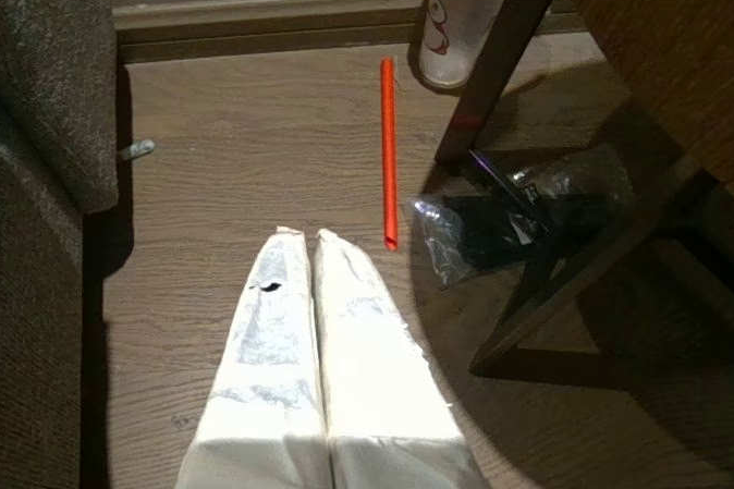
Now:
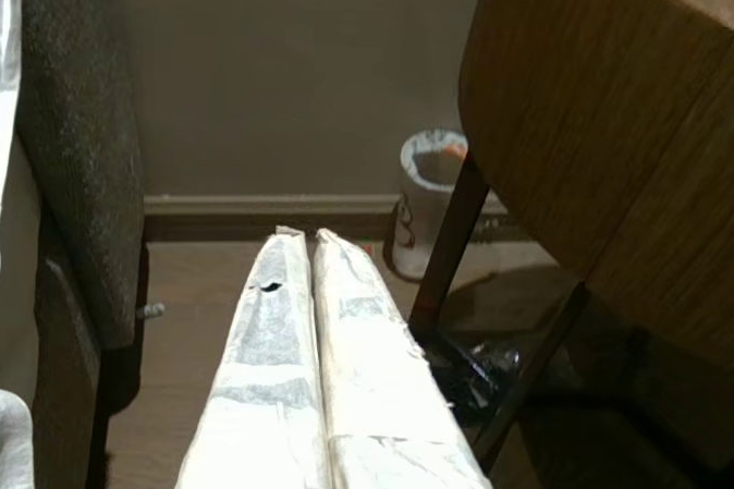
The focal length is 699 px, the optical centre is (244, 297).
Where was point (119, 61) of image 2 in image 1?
out of view
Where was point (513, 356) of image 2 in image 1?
[562, 180]
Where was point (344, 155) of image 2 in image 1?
out of view
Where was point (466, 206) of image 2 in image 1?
[525, 15]
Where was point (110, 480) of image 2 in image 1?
[112, 350]
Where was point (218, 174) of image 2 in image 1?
out of view
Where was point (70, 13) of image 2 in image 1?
out of view
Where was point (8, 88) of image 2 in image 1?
out of view
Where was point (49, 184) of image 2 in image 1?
out of view
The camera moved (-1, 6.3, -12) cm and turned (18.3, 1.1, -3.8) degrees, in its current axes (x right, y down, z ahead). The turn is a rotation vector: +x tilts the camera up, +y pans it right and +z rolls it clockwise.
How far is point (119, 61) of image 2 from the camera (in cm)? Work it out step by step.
Same point in image 1: out of view, so can't triangulate
Depth ≈ 68.4 cm
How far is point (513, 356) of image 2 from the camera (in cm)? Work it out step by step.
Same point in image 1: (562, 180)
Lens distortion: small
Without the rotation = (562, 180) rotated by (-18.3, -1.1, 3.8) degrees = (546, 426)
Disparity in y = 426 − 356 = 70 px
Pixels from centre = 426 − 297 = 129 px
Depth = (focal length × move down − pixels from centre × move ahead) / disparity = (699 × 6.3 − 129 × (-12)) / 70 = (4403.7 − (-1548)) / 70 = 5951.7 / 70 = 85.0 cm
